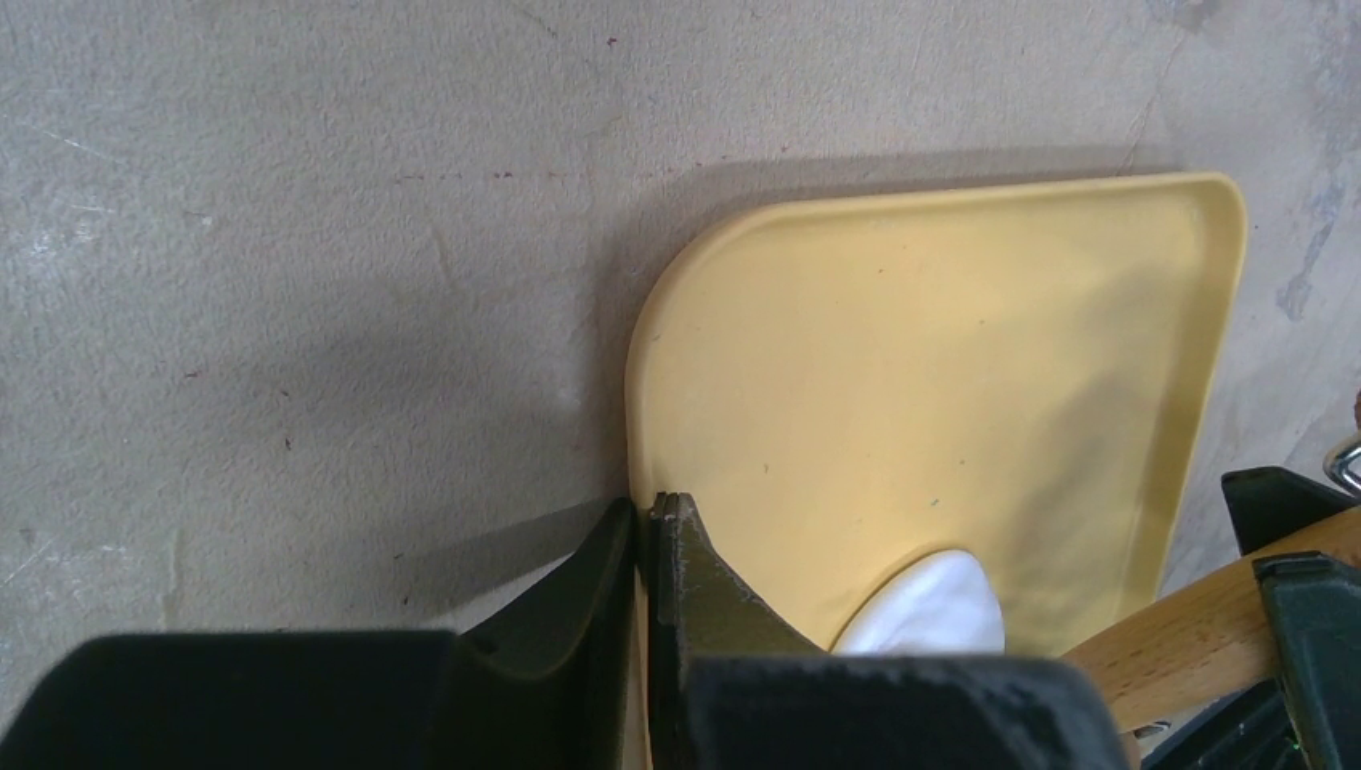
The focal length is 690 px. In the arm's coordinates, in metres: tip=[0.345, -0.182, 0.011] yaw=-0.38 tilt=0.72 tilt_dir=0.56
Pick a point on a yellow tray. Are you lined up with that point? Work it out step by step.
Yellow tray: pixel (923, 360)
Where the gripper would land, going straight down: (644, 494)
Offset right in the image ≈ 0.082 m
Offset up in the image ≈ 0.022 m
Image right, in the arm's axes = (cos(yaw), sin(yaw)) = (cos(-0.38), sin(-0.38)) = (0.929, -0.371)
Image up, in the arm's axes = (-sin(yaw), cos(yaw)) = (0.371, 0.929)
Move = offset right × image right + offset up × image up = 0.082 × (0.929, -0.371) + 0.022 × (0.371, 0.929) = (0.084, -0.010) m
Target = tip + move = (0.345, -0.182) + (0.084, -0.010) = (0.429, -0.192) m
Distance to move = √(0.084² + (-0.010)²) = 0.085 m
Lined up (within 0.02 m)? 0.085 ≥ 0.02, so no
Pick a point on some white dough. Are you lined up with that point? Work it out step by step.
White dough: pixel (933, 613)
Where the gripper would land, going straight down: (644, 494)
Offset right in the image ≈ 0.099 m
Offset up in the image ≈ -0.063 m
Image right, in the arm's axes = (cos(yaw), sin(yaw)) = (cos(-0.38), sin(-0.38)) = (0.929, -0.371)
Image up, in the arm's axes = (-sin(yaw), cos(yaw)) = (0.371, 0.929)
Move = offset right × image right + offset up × image up = 0.099 × (0.929, -0.371) + (-0.063) × (0.371, 0.929) = (0.069, -0.095) m
Target = tip + move = (0.345, -0.182) + (0.069, -0.095) = (0.414, -0.277) m
Distance to move = √(0.069² + (-0.095)²) = 0.117 m
Lined up (within 0.02 m)? 0.117 ≥ 0.02, so no
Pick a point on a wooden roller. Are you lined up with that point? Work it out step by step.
Wooden roller: pixel (1188, 650)
Where the gripper would land, going straight down: (644, 494)
Offset right in the image ≈ 0.119 m
Offset up in the image ≈ -0.043 m
Image right, in the arm's axes = (cos(yaw), sin(yaw)) = (cos(-0.38), sin(-0.38)) = (0.929, -0.371)
Image up, in the arm's axes = (-sin(yaw), cos(yaw)) = (0.371, 0.929)
Move = offset right × image right + offset up × image up = 0.119 × (0.929, -0.371) + (-0.043) × (0.371, 0.929) = (0.095, -0.084) m
Target = tip + move = (0.345, -0.182) + (0.095, -0.084) = (0.440, -0.266) m
Distance to move = √(0.095² + (-0.084)²) = 0.127 m
Lined up (within 0.02 m)? 0.127 ≥ 0.02, so no
